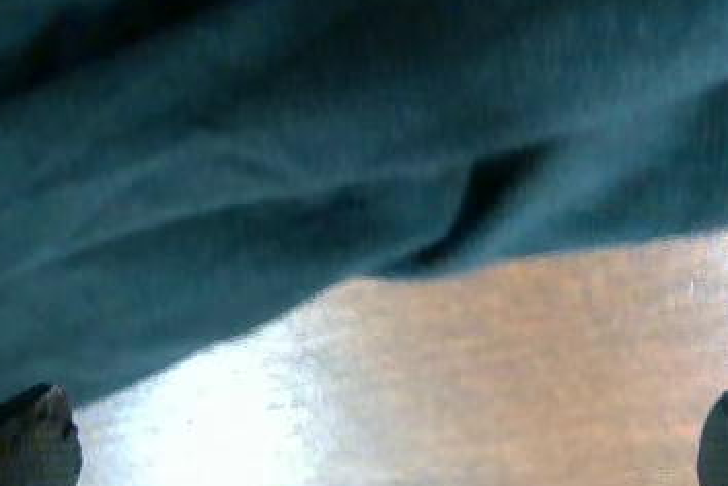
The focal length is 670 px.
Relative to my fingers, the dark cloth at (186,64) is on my left.
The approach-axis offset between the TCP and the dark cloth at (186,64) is 4 in.
